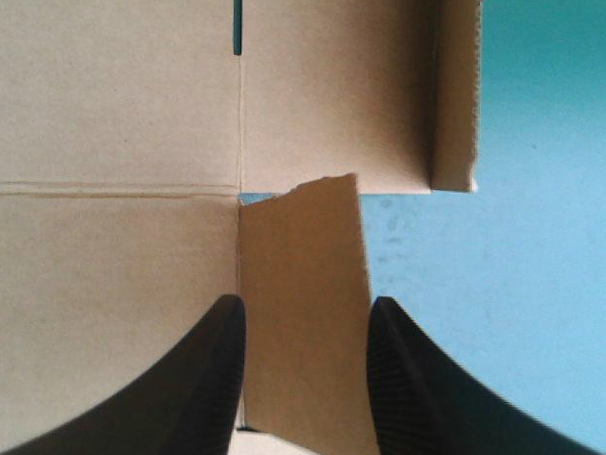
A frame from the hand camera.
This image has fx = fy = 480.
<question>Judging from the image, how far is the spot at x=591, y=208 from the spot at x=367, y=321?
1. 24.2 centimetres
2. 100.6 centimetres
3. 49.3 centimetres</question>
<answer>1</answer>
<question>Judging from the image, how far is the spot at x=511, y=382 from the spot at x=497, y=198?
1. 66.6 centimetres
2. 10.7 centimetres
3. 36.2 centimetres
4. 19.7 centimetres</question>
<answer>2</answer>
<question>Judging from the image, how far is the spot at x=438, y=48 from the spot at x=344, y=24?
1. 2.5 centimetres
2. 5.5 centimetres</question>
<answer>2</answer>
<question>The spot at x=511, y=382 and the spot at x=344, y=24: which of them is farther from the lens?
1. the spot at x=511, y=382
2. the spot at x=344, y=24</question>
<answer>1</answer>
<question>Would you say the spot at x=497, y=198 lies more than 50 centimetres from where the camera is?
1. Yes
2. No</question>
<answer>2</answer>
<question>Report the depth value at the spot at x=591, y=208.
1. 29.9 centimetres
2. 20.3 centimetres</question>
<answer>1</answer>
